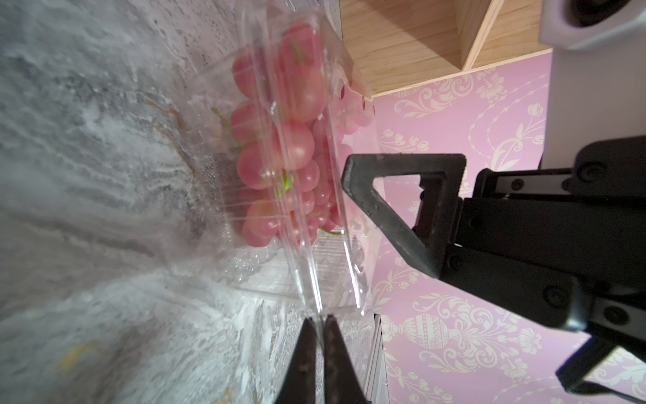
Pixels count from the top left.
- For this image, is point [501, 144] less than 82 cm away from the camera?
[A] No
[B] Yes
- [B]
